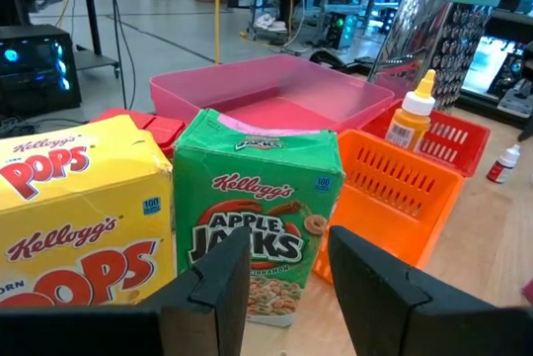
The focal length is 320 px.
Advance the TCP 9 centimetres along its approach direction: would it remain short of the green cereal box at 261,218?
No

